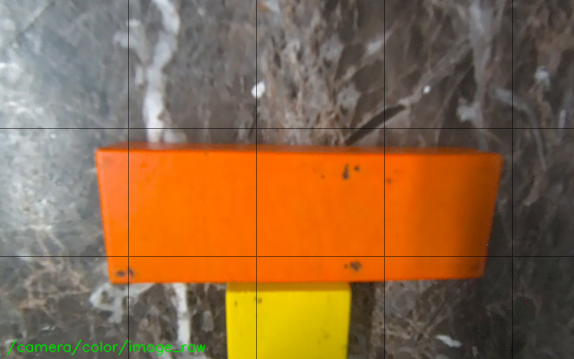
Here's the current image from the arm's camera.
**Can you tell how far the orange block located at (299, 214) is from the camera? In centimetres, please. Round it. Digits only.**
8

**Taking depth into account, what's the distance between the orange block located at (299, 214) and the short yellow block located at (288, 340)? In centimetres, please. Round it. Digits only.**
3

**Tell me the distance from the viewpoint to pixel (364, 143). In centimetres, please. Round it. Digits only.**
9

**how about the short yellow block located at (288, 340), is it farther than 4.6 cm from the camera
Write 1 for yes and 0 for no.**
1

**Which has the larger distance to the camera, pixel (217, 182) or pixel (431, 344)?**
pixel (431, 344)

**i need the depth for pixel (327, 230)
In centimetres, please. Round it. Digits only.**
8

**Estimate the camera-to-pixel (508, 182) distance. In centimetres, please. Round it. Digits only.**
9

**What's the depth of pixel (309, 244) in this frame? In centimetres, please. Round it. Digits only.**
8

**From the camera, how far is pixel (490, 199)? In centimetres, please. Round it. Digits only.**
8

